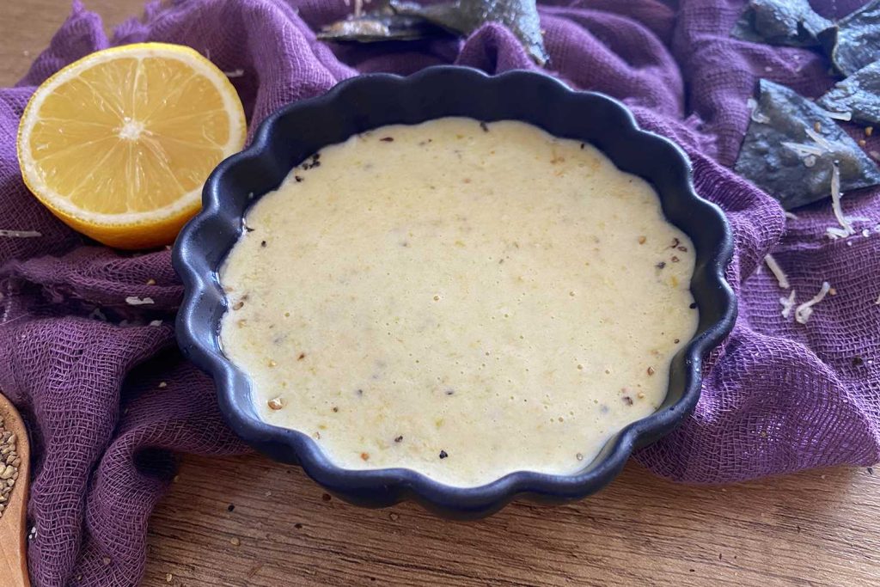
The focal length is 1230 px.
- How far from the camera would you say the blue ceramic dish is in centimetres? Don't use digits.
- thirty-three centimetres
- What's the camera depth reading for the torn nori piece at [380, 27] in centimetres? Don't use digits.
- thirty-five centimetres
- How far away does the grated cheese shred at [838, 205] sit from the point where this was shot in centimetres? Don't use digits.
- thirty-three centimetres
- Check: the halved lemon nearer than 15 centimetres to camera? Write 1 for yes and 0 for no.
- 0
